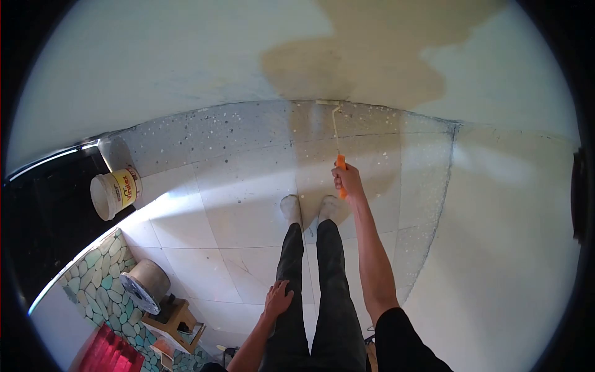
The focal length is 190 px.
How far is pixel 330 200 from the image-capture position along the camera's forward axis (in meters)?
1.028

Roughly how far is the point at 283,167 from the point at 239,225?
453 millimetres

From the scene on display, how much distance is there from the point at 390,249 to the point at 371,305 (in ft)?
3.188

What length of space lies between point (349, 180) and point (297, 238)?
54.4 cm

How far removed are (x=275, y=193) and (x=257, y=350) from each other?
0.806 meters

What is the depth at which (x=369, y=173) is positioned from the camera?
98.1 cm

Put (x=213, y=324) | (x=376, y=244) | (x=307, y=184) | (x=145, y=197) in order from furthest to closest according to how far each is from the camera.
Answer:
1. (x=213, y=324)
2. (x=145, y=197)
3. (x=307, y=184)
4. (x=376, y=244)

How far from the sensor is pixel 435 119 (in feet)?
2.737

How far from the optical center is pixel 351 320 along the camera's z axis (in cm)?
48.8

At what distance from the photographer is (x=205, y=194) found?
108.8 cm

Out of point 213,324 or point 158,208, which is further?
point 213,324

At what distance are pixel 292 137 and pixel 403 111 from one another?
2.080 ft

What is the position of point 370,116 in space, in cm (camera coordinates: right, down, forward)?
(39.6, -41.0, 86.7)

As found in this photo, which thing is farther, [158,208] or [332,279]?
[158,208]

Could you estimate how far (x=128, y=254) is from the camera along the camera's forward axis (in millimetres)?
1292

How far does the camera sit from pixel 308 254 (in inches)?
37.58

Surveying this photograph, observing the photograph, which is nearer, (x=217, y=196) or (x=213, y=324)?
(x=217, y=196)

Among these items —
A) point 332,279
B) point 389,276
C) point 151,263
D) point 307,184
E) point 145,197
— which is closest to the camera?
point 389,276

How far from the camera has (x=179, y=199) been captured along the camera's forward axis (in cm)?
112.5

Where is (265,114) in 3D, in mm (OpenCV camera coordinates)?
(-146, -419, 906)

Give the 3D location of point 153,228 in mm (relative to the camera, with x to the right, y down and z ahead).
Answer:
(-1129, 262, 1214)

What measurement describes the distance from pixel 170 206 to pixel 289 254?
93.0 centimetres

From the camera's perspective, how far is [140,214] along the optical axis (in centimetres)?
118.2
